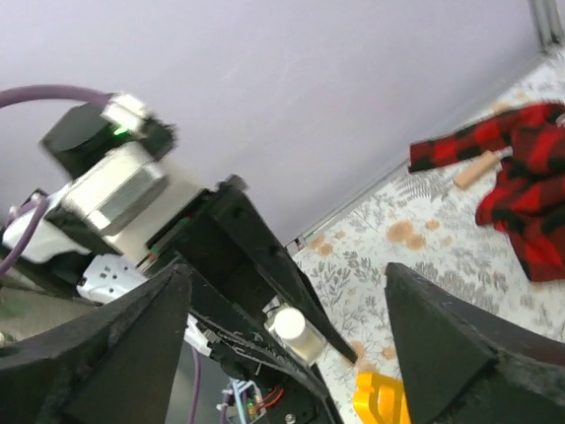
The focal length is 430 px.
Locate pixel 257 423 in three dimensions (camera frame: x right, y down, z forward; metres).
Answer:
(-0.036, 0.310, 0.618)

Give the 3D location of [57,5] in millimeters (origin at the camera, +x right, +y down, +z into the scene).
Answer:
(-319, -293, 609)

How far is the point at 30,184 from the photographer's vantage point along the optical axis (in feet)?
2.34

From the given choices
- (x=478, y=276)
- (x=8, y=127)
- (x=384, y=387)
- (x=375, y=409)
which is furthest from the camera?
(x=8, y=127)

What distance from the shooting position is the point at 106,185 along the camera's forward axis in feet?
0.64

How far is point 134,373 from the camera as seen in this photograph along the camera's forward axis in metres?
0.10

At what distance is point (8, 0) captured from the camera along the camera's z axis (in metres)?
0.59

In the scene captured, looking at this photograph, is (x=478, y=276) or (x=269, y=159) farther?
(x=269, y=159)

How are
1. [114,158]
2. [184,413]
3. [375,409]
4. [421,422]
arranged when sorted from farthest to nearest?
[184,413]
[375,409]
[114,158]
[421,422]

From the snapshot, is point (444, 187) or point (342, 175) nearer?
point (444, 187)

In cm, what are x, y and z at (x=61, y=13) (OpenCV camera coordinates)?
(-31.6, -28.4, 61.4)

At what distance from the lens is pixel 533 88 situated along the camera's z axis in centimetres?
75.3

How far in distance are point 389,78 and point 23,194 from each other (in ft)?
2.23

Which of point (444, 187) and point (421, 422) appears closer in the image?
point (421, 422)

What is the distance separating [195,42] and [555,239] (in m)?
0.58

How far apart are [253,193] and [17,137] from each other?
0.41 meters

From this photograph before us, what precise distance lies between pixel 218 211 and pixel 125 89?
539mm

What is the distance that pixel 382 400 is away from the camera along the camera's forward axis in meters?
0.41

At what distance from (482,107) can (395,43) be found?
21.2 cm

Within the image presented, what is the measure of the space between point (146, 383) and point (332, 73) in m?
0.73

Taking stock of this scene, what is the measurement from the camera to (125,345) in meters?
0.09

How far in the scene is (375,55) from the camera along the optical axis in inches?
30.48

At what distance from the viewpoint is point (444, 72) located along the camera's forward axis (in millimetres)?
830
